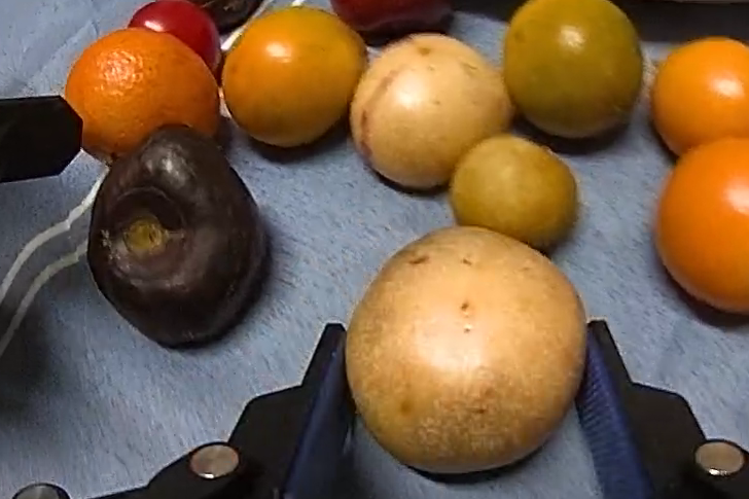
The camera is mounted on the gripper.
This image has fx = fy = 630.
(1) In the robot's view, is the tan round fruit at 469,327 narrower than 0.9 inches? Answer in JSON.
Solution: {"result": false}
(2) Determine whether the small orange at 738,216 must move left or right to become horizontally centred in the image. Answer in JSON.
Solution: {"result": "left"}
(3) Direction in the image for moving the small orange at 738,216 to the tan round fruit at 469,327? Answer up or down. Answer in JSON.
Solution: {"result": "down"}
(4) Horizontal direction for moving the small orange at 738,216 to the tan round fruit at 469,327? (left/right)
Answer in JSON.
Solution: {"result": "left"}
